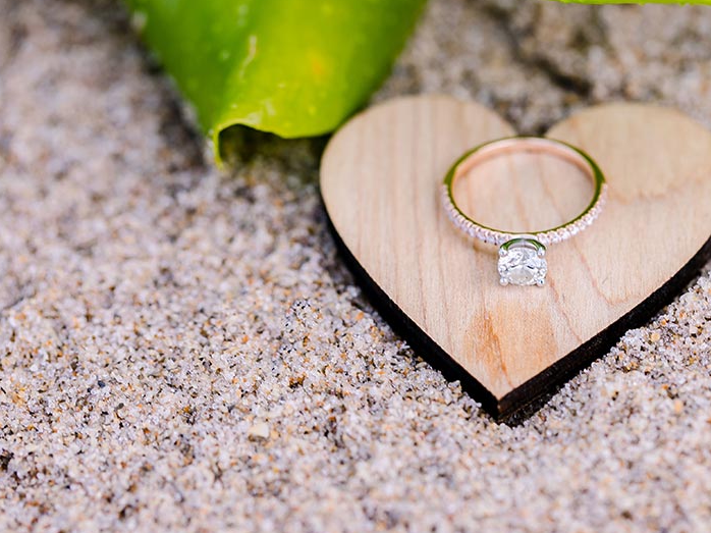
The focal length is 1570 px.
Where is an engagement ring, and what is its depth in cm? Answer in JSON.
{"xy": [522, 244], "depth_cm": 19.1}
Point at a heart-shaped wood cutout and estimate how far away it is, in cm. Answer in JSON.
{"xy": [520, 196], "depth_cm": 20.5}
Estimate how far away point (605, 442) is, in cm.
18.0
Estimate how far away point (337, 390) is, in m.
0.188
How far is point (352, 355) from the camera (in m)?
0.191
